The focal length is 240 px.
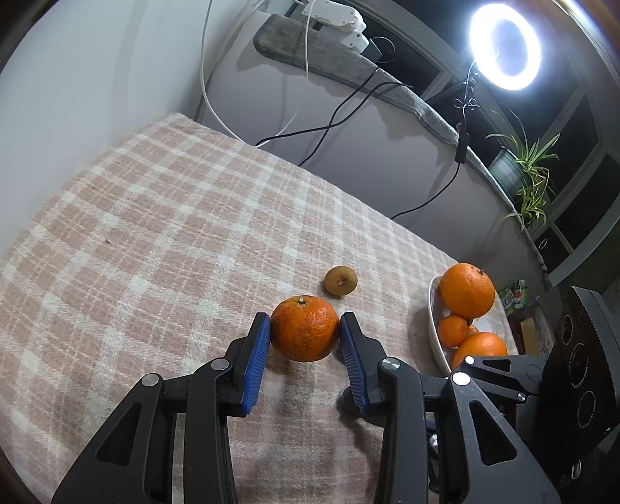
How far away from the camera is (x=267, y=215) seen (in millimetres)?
220

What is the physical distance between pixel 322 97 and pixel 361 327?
1.252 ft

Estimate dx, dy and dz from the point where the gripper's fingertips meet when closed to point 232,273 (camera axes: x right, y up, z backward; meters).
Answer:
(-0.051, 0.024, -0.032)

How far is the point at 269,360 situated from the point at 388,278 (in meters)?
0.172

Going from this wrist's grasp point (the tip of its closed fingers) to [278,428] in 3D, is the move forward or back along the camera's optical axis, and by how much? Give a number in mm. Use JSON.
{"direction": "back", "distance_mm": 20}

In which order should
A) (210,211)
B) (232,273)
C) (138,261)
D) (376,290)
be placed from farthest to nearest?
(376,290) > (210,211) > (232,273) > (138,261)

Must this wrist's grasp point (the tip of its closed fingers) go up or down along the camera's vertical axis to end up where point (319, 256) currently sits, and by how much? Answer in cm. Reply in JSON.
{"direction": "up", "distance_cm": 3.6}

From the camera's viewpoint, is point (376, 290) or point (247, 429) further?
point (376, 290)

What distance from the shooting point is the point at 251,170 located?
0.253m

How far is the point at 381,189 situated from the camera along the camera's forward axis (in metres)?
0.494

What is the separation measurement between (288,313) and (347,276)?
0.278ft

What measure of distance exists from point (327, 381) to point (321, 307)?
0.062 meters

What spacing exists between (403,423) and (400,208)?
54.2 centimetres

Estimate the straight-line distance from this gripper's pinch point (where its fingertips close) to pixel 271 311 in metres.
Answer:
0.038

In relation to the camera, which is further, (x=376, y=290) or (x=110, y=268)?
(x=376, y=290)

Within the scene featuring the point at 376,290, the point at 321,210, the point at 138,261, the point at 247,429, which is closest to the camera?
the point at 247,429

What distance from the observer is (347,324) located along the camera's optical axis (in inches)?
4.32

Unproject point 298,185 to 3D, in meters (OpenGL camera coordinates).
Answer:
(-0.009, 0.087, -0.279)

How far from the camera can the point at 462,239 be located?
0.584 m

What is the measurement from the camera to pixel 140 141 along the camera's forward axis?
0.619 ft

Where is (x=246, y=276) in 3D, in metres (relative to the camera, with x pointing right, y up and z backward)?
(-0.043, -0.013, -0.167)

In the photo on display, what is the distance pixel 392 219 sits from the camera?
554mm

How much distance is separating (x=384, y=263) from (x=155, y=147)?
293 mm

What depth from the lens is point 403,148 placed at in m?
0.418

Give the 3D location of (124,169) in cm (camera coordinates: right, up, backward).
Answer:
(-16.5, 8.0, -16.0)

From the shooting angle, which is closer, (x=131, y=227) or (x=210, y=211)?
(x=131, y=227)

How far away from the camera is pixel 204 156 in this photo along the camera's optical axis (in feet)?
0.746
